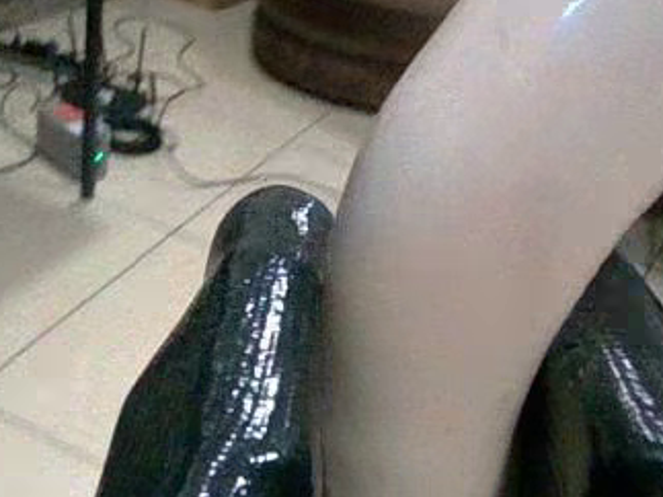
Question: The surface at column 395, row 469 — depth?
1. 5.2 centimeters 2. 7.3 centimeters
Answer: 2.

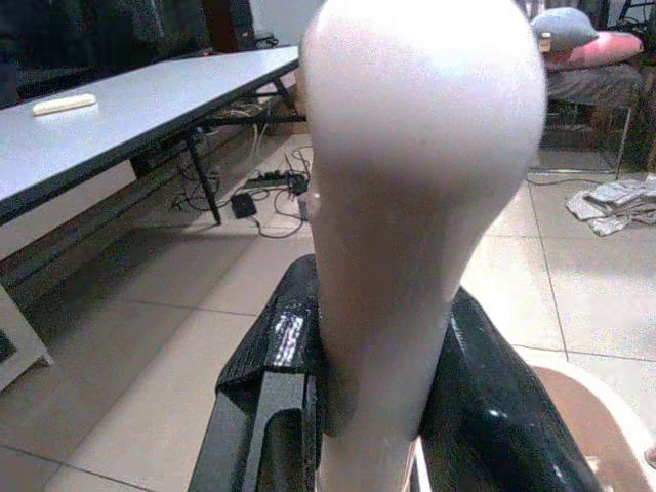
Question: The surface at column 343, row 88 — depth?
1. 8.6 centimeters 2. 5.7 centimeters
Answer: 2.

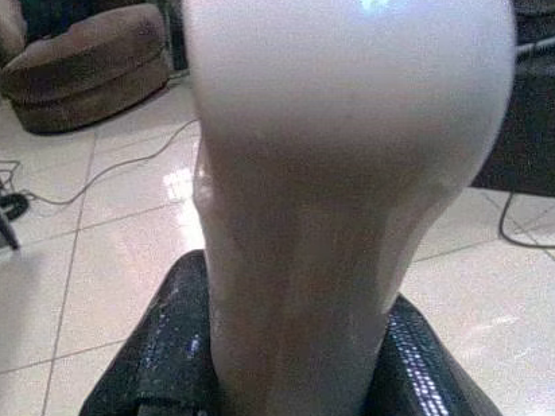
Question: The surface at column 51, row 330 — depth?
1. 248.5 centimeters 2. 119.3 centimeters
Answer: 2.

